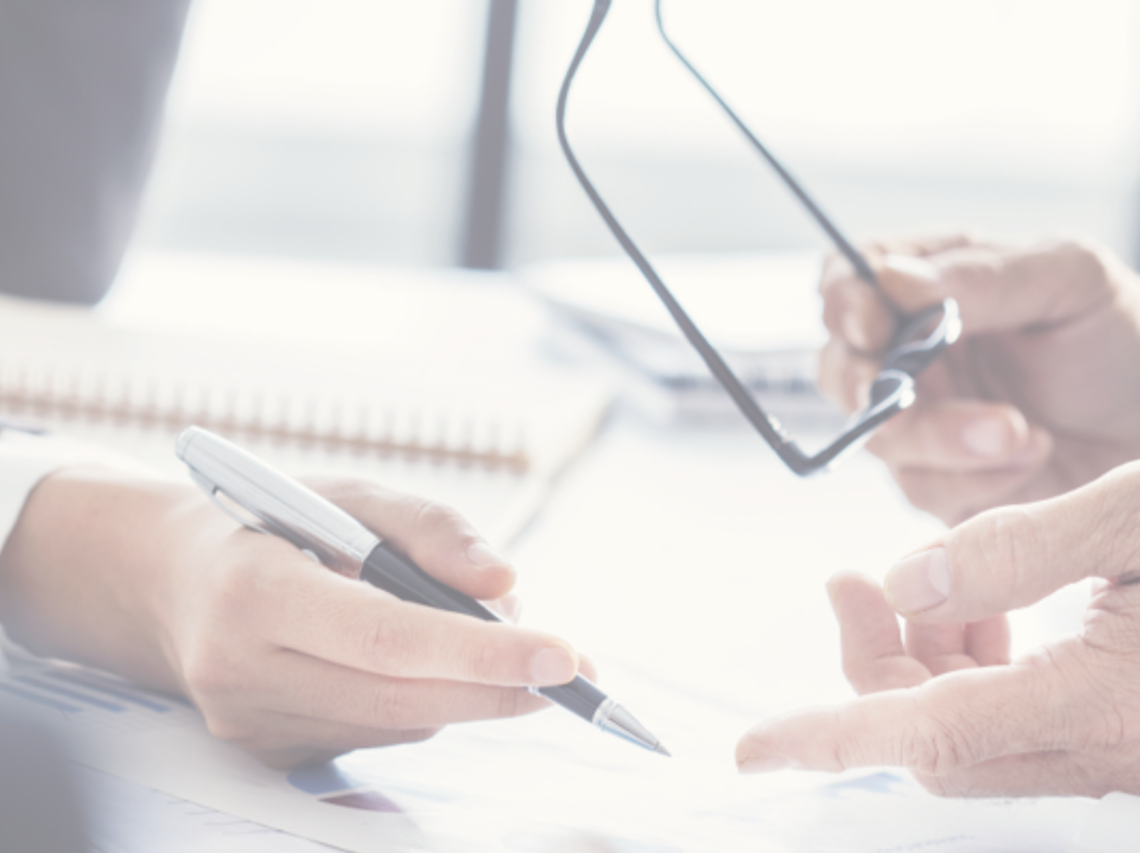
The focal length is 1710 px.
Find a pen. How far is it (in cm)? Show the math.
Location: (360, 556)
Endpoints: (180, 441), (668, 753)
Span in the image = sqrt((668 - 180)**2 + (753 - 441)**2) = 579 px
True span ~ 11.9 cm
Distance from the camera = focal length * true span / span in the image = 1710 * 11.9 / 579 = 35.1 cm
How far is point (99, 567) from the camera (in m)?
0.388
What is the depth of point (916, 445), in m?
0.554
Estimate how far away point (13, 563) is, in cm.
40.1
